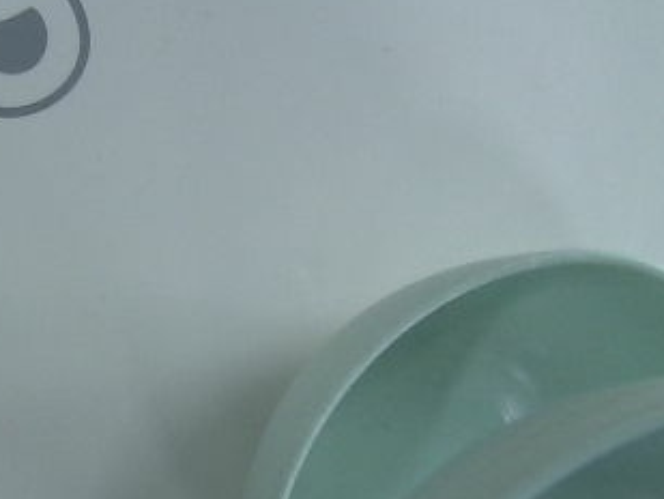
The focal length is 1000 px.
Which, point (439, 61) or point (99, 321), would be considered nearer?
point (99, 321)

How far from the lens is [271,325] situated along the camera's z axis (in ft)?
0.793

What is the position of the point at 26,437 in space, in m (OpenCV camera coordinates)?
(-0.069, 0.043, 0.220)

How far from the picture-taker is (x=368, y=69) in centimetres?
24.5

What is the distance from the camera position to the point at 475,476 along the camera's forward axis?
0.171 meters

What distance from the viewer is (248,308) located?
23.9 cm

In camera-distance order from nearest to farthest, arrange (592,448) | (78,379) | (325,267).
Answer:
1. (592,448)
2. (78,379)
3. (325,267)

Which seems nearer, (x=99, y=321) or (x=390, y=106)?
(x=99, y=321)

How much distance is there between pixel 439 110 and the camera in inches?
10.01

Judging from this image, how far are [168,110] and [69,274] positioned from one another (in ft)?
0.142

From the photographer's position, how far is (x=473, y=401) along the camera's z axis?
0.238 metres

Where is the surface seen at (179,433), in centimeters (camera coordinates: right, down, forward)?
(-3.6, 4.4, 23.5)

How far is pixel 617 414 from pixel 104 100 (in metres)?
0.124

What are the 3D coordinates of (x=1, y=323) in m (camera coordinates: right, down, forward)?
(-0.073, 0.016, 0.215)

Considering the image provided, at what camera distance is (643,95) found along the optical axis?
279 millimetres

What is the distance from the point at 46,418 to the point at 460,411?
0.315 feet

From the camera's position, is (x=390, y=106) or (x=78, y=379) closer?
(x=78, y=379)

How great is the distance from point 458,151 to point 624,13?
0.059 metres

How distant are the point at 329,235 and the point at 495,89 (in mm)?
57

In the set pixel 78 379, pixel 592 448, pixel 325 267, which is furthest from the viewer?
pixel 325 267

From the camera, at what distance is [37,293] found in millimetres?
218

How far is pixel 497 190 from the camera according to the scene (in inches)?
10.37

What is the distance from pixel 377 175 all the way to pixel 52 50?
84mm
